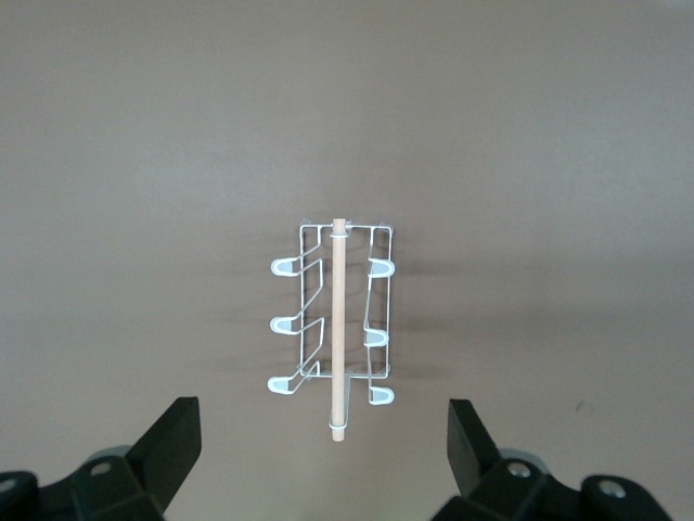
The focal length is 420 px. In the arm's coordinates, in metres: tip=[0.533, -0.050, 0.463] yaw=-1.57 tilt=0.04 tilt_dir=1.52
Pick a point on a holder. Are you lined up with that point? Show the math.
Holder: pixel (376, 338)
Where the gripper would land: (357, 280)
Error right in the picture: about 0.026 m
Error up in the picture: about -0.046 m
Picture right, in the arm's axes = (cos(yaw), sin(yaw)) = (cos(-1.57), sin(-1.57)) = (0.001, -1.000)
Picture up, in the arm's axes = (-sin(yaw), cos(yaw)) = (1.000, 0.001)
Move = error right * picture right + error up * picture up = 0.026 * (0.001, -1.000) + (-0.046) * (1.000, 0.001) = (-0.046, -0.026) m
Target = tip + move = (0.533, -0.050) + (-0.046, -0.026) = (0.487, -0.076) m
Distance to move = sqrt((-0.046)^2 + (-0.026)^2) = 0.053 m
Lined up (within 0.02 m)? 0.053 >= 0.02, so no
